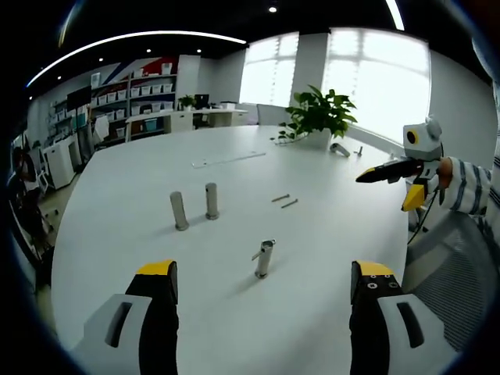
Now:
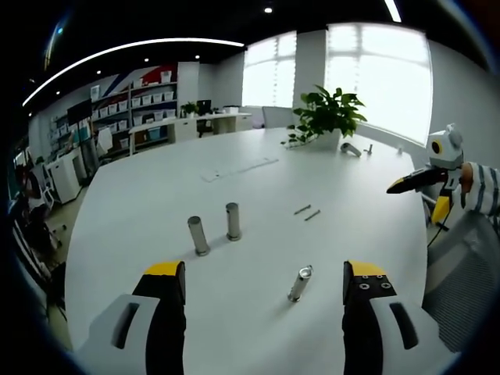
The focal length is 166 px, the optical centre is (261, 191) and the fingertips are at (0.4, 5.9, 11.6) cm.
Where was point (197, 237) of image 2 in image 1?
[177, 213]
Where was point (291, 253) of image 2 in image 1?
[263, 234]
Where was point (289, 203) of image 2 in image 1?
[269, 191]
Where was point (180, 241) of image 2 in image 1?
[162, 218]
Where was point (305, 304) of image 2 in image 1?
[272, 281]
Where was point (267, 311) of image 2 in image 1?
[233, 284]
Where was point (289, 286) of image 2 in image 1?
[257, 263]
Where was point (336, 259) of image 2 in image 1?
[307, 244]
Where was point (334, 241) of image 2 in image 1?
[308, 228]
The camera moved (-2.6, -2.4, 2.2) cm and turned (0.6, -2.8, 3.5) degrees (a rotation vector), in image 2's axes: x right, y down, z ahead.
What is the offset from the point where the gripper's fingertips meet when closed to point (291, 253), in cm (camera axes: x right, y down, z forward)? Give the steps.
In image 1: (263, 234)
Lens distortion: too large to triangulate
Estimated depth ≈ 24.9 cm
Right of the camera ≈ 4.8 cm
Down from the camera ≈ 9.9 cm
Offset = (right, down, depth) − fingertips = (4.8, 9.9, 24.9) − (0.4, 5.9, 11.6) = (4.4, 4.0, 13.3) cm
Between the fingers? no
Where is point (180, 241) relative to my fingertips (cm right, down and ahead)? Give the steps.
In image 1: (162, 218)
Lens distortion: too large to triangulate
Estimated depth ≈ 25.3 cm
Right of the camera ≈ -14.1 cm
Down from the camera ≈ 8.7 cm
Offset = (right, down, depth) − fingertips = (-14.1, 8.7, 25.3) − (0.4, 5.9, 11.6) = (-14.5, 2.8, 13.7) cm
Between the fingers? no
